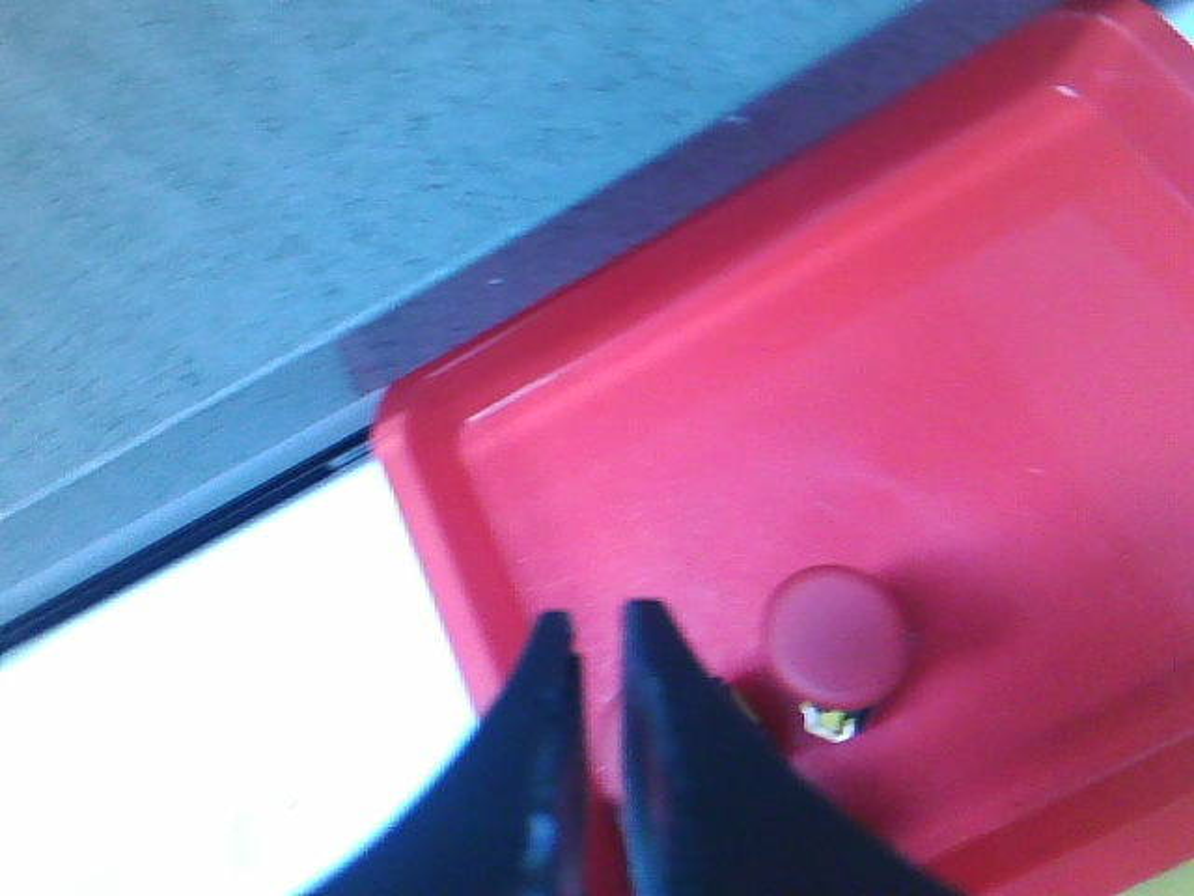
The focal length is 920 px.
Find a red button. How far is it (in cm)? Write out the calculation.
Location: (840, 633)
Opposite edges: (813, 702), (863, 577)
Apparent span = √((863 − 813)² + (702 − 577)²) = 135 px
Physical span ≈ 3.5 cm
Depth = focal length × physical span / apparent span = 920 × 3.5 / 135 = 23.9 cm
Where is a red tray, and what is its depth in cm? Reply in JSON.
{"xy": [1045, 301], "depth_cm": 33.1}
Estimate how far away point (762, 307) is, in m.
0.36
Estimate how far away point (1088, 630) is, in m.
0.29
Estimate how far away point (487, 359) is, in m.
0.36
